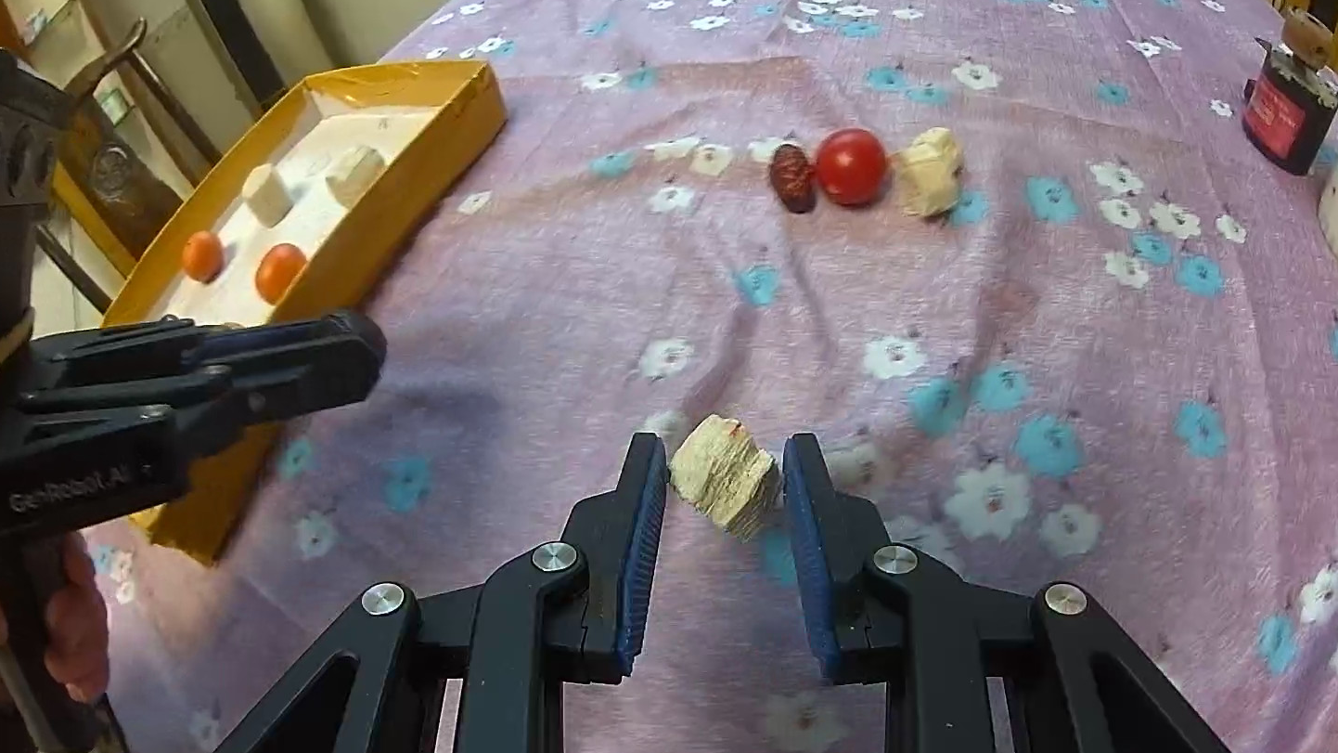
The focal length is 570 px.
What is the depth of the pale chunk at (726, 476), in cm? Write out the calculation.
Real size ≈ 1.9 cm
Endpoints: (699, 512), (754, 441)
Size in the image = √((754 - 699)² + (512 - 441)²) = 90 px
Depth = focal length × real size / size in the image = 570 × 1.9 / 90 = 12.0 cm
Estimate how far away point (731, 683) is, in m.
0.127
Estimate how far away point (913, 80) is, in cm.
27.4
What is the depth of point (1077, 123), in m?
0.240
